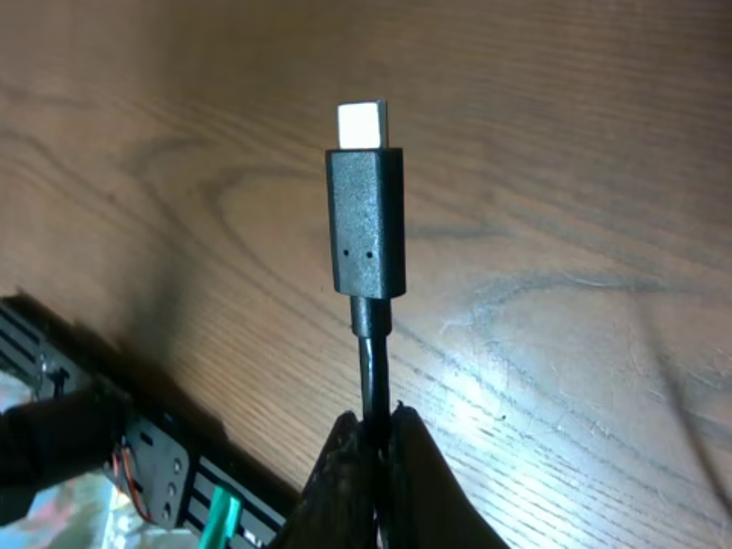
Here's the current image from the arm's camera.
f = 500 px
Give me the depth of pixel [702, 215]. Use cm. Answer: 20.8cm
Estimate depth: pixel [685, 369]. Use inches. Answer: 8.4in
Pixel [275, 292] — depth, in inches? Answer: 13.0in
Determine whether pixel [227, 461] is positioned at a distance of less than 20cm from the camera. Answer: no
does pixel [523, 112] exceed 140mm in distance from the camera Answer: yes
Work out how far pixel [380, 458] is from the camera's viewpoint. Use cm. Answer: 8.0cm
